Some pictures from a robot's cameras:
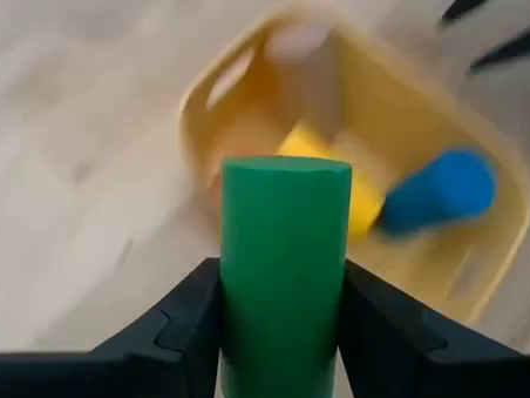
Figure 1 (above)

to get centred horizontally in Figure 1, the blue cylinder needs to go left.
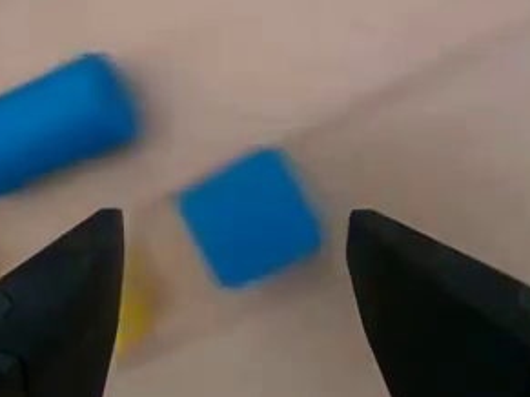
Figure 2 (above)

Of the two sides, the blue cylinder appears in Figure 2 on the left.
